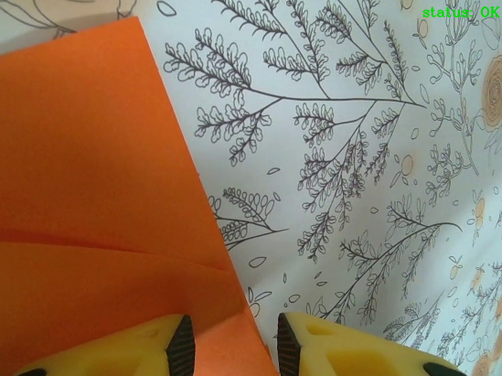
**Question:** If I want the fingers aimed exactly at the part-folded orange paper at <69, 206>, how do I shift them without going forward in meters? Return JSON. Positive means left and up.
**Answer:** {"left_m": 0.033, "up_m": 0.039}

